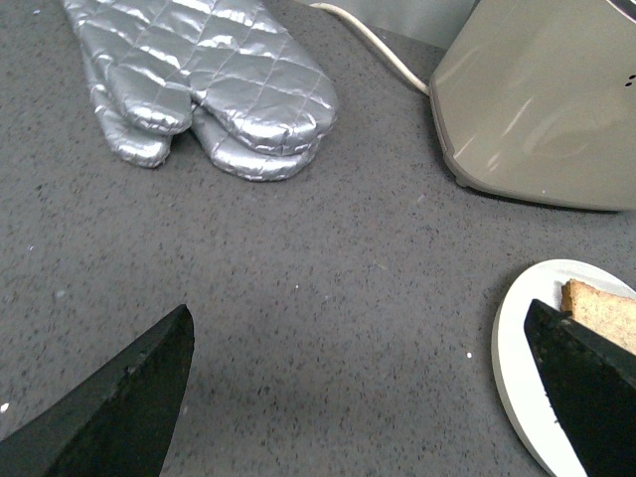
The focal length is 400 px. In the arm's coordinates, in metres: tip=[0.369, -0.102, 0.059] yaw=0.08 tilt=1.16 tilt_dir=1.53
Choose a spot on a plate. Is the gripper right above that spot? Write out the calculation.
Plate: at (547, 273)
Where the gripper would land: (256, 431)
Gap right in the picture ≈ 0.225 m
Gap up in the picture ≈ 0.128 m
Picture right, in the arm's axes = (cos(yaw), sin(yaw)) = (cos(0.08), sin(0.08)) = (0.997, 0.080)
Picture up, in the arm's axes = (-sin(yaw), cos(yaw)) = (-0.080, 0.997)
Move = gap right × picture right + gap up × picture up = 0.225 × (0.997, 0.080) + 0.128 × (-0.080, 0.997) = (0.214, 0.146) m
Target = tip + move = (0.369, -0.102) + (0.214, 0.146) = (0.583, 0.044) m
Distance to move = √(0.214² + 0.146²) = 0.259 m
Lined up (within 0.02 m)? 0.259 ≥ 0.02, so no
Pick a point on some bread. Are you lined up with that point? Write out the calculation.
Bread: at (608, 313)
Where the gripper would land: (256, 431)
Gap right in the picture ≈ 0.268 m
Gap up in the picture ≈ 0.097 m
Picture right, in the arm's axes = (cos(yaw), sin(yaw)) = (cos(0.08), sin(0.08)) = (0.997, 0.080)
Picture up, in the arm's axes = (-sin(yaw), cos(yaw)) = (-0.080, 0.997)
Move = gap right × picture right + gap up × picture up = 0.268 × (0.997, 0.080) + 0.097 × (-0.080, 0.997) = (0.259, 0.118) m
Target = tip + move = (0.369, -0.102) + (0.259, 0.118) = (0.628, 0.016) m
Distance to move = √(0.259² + 0.118²) = 0.285 m
Lined up (within 0.02 m)? 0.285 ≥ 0.02, so no
